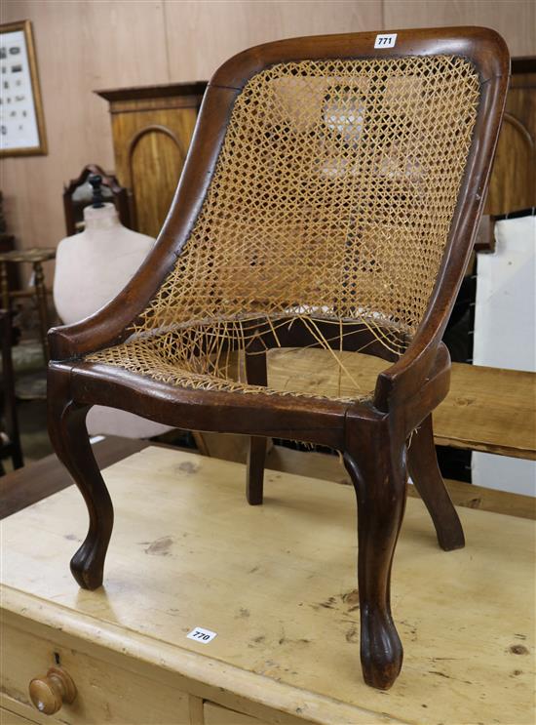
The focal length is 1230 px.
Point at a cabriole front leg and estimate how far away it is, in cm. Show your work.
Position in the image: (377, 543)
Endpoints: (377, 422), (379, 688)
Span in pixels = sqrt((379 - 377)**2 + (688 - 422)**2) = 266 px
Physical span ~ 34.5 cm
Depth = focal length * physical span / span in pixels = 1230 * 34.5 / 266 = 159.5 cm
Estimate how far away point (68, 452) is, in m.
1.826
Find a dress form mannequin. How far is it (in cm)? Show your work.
Position in the image: (96, 287)
Endpoints: (91, 207), (116, 433)
Span in pixels = sqrt((116 - 91)**2 + (433 - 207)**2) = 227 px
Physical span ~ 57.3 cm
Depth = focal length * physical span / span in pixels = 1230 * 57.3 / 227 = 310.5 cm
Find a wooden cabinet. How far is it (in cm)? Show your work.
Position in the image: (153, 143)
Endpoints: (145, 233), (159, 87)
Span in pixels = sqrt((159 - 145)**2 + (233 - 87)**2) = 147 px
Physical span ~ 47.5 cm
Depth = focal length * physical span / span in pixels = 1230 * 47.5 / 147 = 397.4 cm
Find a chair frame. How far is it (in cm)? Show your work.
Position in the image: (292, 413)
Endpoints: (93, 588), (400, 32)
Span in pixels = sqrt((400 - 93)**2 + (588 - 32)**2) = 635 px
Physical span ~ 89.9 cm
Depth = focal length * physical span / span in pixels = 1230 * 89.9 / 635 = 174.1 cm
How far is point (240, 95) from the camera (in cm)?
203.9
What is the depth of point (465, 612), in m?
1.826
